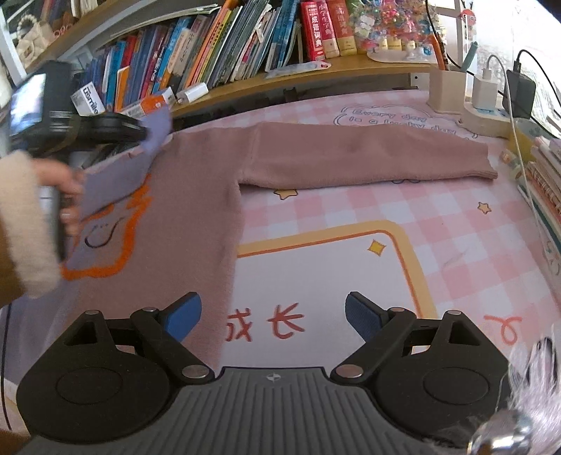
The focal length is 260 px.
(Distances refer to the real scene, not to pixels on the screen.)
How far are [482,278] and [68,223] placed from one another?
0.32 meters

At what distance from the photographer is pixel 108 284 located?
22.8cm

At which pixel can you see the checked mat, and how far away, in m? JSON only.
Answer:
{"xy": [350, 223], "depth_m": 0.215}

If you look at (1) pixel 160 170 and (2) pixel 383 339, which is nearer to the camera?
(2) pixel 383 339

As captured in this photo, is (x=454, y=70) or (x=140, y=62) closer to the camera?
(x=454, y=70)

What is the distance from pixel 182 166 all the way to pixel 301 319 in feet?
0.88

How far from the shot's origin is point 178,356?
0.06 metres

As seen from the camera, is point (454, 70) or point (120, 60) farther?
point (120, 60)

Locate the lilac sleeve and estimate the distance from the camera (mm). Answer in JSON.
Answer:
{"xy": [116, 181], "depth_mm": 379}

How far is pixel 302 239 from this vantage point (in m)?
0.22

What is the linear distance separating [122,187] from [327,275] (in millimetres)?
332

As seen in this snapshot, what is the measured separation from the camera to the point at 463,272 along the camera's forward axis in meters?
0.16

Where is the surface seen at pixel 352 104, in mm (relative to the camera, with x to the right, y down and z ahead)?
(130, -206, 367)

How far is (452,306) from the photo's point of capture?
0.14 metres

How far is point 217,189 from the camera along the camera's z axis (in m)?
0.28

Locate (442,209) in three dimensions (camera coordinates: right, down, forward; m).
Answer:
(0.155, -0.022, 0.199)

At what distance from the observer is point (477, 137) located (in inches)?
9.94

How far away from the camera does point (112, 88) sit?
1.489ft

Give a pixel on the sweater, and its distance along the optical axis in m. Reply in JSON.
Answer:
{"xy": [197, 196], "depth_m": 0.281}

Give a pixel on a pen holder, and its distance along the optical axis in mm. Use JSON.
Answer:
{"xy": [447, 88], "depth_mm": 273}

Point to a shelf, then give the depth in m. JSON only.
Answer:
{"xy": [315, 73], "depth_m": 0.398}

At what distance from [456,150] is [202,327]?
31.0cm
